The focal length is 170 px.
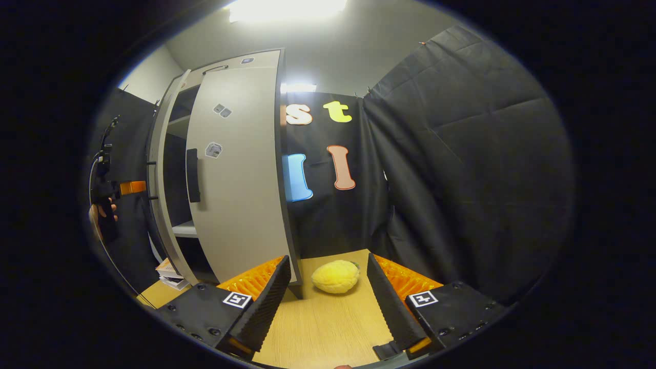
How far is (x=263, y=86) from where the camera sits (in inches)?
15.69

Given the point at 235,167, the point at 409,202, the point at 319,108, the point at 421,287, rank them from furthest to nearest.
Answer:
the point at 319,108 → the point at 409,202 → the point at 235,167 → the point at 421,287

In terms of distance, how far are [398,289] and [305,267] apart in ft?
2.615

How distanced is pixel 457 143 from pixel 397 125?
47.0 centimetres

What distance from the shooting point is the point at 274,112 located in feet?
1.354

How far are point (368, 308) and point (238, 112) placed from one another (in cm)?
83.7

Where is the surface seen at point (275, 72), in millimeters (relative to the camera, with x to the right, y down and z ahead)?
(-182, -459, 407)

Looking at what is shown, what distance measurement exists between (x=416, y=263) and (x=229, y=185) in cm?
100.1

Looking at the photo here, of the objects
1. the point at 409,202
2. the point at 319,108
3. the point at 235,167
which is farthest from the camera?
the point at 319,108

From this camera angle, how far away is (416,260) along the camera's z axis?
765 millimetres

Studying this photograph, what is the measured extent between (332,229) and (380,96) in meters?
1.127

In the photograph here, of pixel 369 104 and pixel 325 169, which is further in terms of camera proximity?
pixel 369 104

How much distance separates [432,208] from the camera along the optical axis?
0.714 metres

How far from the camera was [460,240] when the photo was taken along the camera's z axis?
52.4 cm

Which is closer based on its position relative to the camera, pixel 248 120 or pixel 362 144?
pixel 248 120

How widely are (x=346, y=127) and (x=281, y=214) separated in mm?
943

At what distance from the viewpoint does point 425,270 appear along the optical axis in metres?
0.685

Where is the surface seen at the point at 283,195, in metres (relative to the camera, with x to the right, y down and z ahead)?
(-0.119, 0.020, 0.428)

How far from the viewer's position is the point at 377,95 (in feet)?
3.402

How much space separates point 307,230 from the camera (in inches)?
34.70

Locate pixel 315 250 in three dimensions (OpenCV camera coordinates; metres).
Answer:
(-0.074, 0.419, 0.903)

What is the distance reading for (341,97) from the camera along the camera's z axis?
1.222 m

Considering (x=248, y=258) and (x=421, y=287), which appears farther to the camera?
(x=248, y=258)
